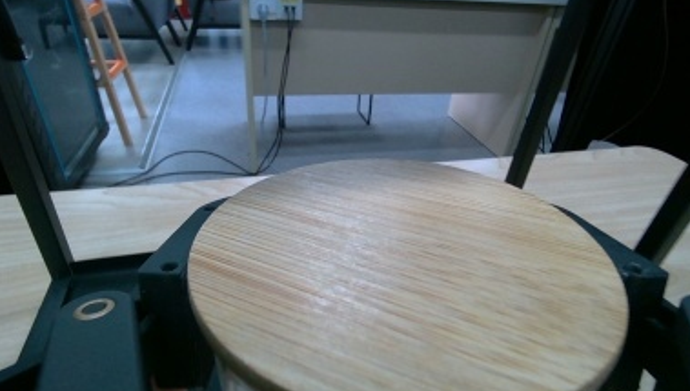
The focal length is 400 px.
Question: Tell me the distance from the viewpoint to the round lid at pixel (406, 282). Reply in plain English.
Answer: The range from the camera to the round lid at pixel (406, 282) is 6.8 cm.

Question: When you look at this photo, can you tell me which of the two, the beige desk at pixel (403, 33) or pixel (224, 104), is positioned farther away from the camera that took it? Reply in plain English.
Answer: Given the beige desk at pixel (403, 33) and pixel (224, 104), the farther one from the lens is pixel (224, 104).

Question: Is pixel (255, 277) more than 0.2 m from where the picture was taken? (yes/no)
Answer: no

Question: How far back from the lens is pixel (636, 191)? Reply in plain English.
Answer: The range from the camera to pixel (636, 191) is 37.8 cm.

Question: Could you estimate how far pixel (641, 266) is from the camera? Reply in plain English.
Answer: The camera is separated from pixel (641, 266) by 7.6 cm.

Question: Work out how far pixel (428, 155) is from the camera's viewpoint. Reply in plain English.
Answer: The estimated depth of pixel (428, 155) from the camera is 184.7 cm.

